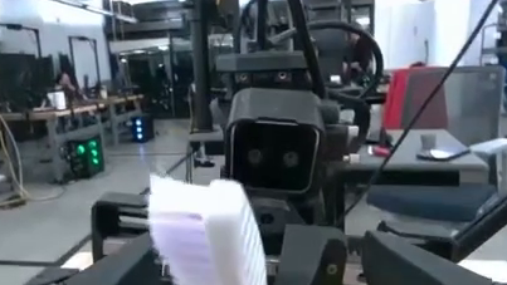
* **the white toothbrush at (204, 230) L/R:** left
